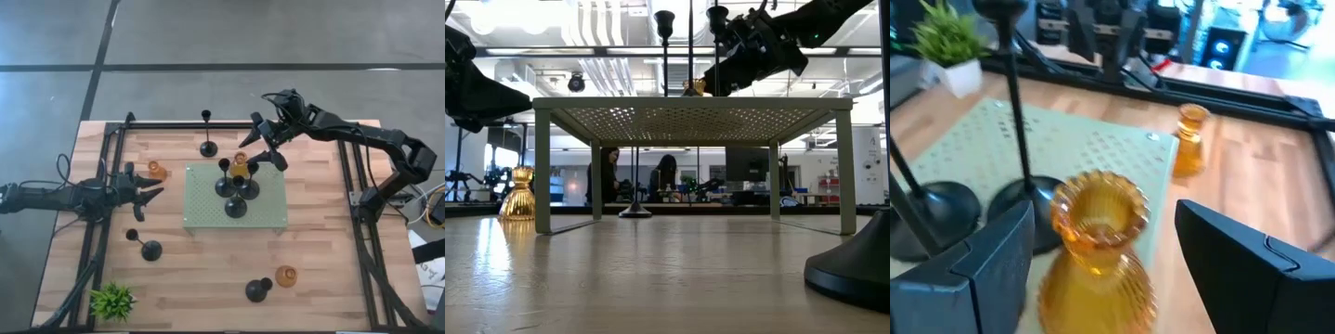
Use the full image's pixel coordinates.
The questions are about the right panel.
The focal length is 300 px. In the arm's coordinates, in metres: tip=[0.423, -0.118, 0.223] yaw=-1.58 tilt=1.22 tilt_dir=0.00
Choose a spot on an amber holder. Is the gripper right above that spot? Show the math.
Amber holder: pixel (1094, 246)
Where the gripper would land: (1111, 234)
Error right in the image ≈ -0.007 m
Error up in the image ≈ -0.006 m
Image right, in the arm's axes = (cos(yaw), sin(yaw)) = (cos(-1.58), sin(-1.58)) = (-0.009, -1.000)
Image up, in the arm's axes = (-sin(yaw), cos(yaw)) = (1.000, -0.009)
Move = error right * image right + error up * image up = -0.007 * (-0.009, -1.000) + (-0.006) * (1.000, -0.009) = (-0.006, 0.007) m
Goal = tip + move = (0.423, -0.118) + (-0.006, 0.007) = (0.417, -0.111) m
Distance to move = sqrt((-0.006)^2 + 0.007^2) = 0.009 m
Lined up (within 0.02 m)? 0.009 < 0.02, so yes
